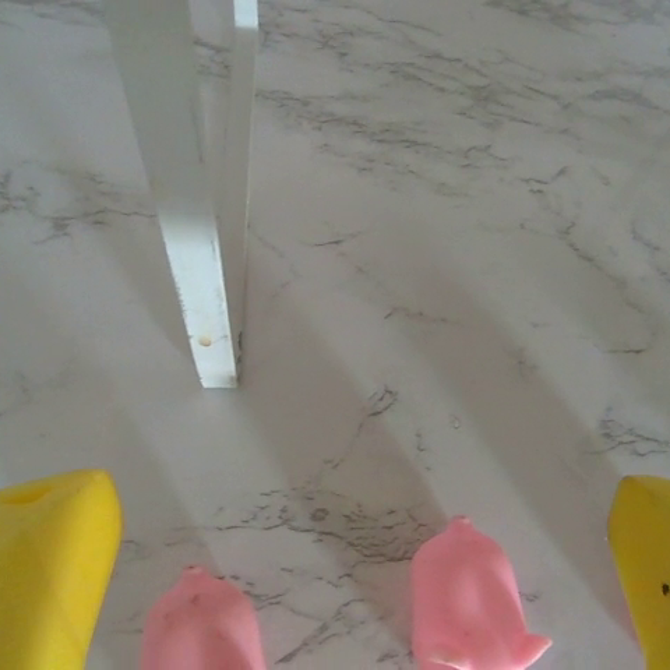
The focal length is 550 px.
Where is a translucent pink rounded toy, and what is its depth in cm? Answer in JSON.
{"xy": [201, 627], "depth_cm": 13.1}
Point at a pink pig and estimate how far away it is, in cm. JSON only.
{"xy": [468, 607], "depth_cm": 14.2}
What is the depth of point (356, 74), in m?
0.279
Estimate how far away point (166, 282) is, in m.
0.205
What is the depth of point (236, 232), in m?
0.219
